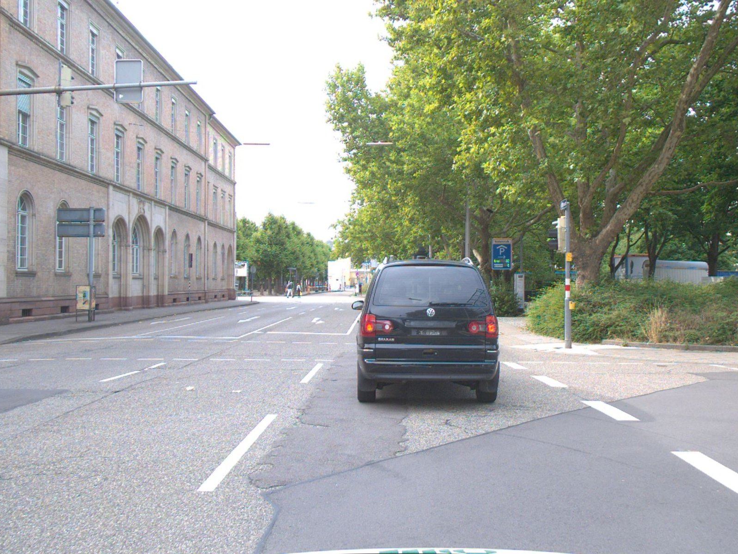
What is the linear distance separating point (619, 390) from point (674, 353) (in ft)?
22.5

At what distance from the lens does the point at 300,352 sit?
667 inches

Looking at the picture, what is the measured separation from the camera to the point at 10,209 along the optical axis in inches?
1030

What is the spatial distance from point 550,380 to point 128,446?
6872 millimetres

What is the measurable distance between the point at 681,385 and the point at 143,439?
805 cm

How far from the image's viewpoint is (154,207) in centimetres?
4237

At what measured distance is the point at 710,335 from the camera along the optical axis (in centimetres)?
1717

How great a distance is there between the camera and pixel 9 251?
2608 centimetres

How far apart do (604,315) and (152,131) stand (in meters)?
30.7

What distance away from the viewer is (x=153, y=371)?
13176mm

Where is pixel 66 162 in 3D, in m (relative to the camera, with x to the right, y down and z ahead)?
(-12.54, -4.53, 31.39)

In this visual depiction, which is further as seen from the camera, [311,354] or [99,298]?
[99,298]

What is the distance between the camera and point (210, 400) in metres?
9.60

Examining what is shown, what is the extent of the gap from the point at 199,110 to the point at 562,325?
3895 centimetres

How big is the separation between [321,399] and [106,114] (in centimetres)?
2949

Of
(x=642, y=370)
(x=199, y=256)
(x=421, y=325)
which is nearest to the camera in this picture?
(x=421, y=325)

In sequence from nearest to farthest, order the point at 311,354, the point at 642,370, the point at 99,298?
the point at 642,370, the point at 311,354, the point at 99,298

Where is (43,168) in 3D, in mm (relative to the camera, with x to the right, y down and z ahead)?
(-12326, -3915, 28680)

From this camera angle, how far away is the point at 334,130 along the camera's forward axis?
40.0m

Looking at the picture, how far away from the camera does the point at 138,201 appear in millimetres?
39772

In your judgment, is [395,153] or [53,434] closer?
[53,434]

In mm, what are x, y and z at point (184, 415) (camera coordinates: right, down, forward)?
(-2062, 1480, 8433)

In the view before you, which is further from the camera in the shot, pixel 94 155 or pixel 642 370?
pixel 94 155
